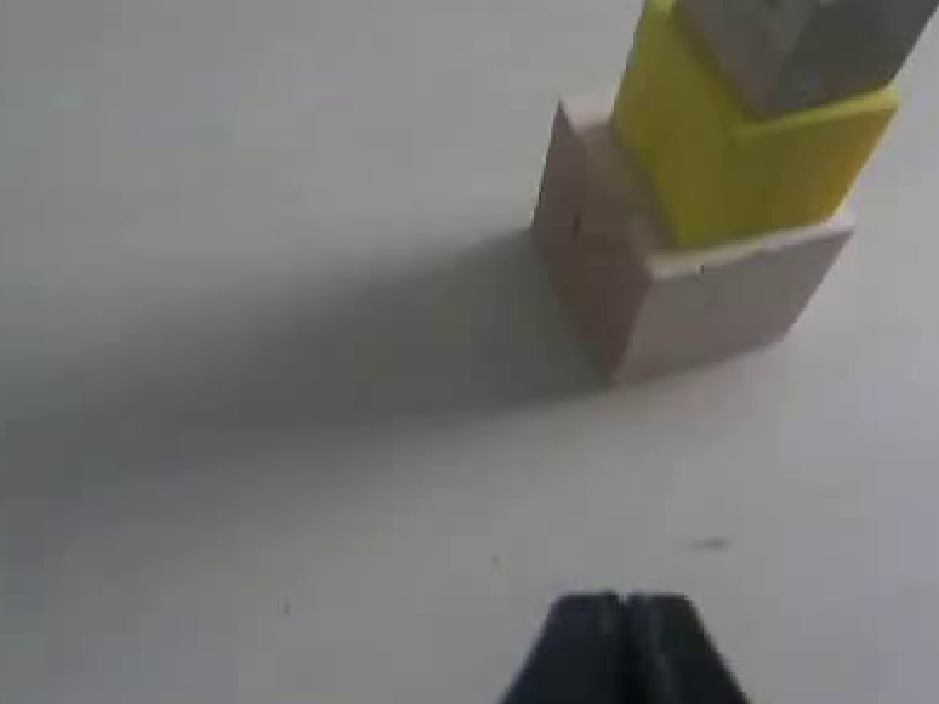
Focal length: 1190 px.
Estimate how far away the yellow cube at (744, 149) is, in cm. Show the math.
Real size ~ 8.2 cm
Edges: (617, 95), (845, 192)
Apparent size = sqrt((845 - 617)**2 + (192 - 95)**2) = 248 px
Depth = focal length * real size / apparent size = 1190 * 8.2 / 248 = 39.3 cm
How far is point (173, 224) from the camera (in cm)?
44.9
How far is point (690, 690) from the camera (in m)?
0.095
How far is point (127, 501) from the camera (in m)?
0.393
